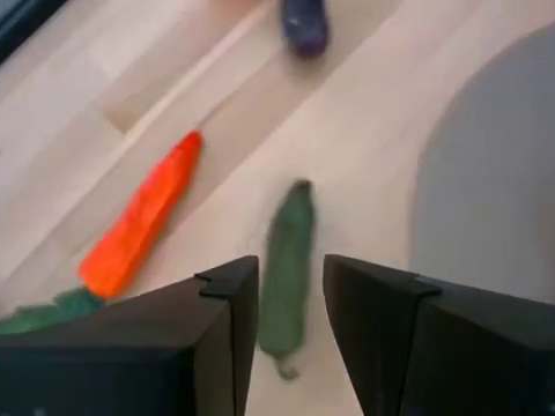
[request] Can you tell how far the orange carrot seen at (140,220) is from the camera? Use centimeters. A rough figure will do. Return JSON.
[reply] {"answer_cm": 26}
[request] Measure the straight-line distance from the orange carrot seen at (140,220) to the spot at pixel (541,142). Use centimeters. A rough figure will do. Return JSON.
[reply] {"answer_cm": 30}
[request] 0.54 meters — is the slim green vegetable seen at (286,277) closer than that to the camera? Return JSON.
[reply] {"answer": true}
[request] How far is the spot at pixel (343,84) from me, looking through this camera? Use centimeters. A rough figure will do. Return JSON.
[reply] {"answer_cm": 30}
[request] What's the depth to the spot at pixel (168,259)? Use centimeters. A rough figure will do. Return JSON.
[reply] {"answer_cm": 29}
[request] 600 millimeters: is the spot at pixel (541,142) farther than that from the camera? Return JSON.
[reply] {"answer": false}
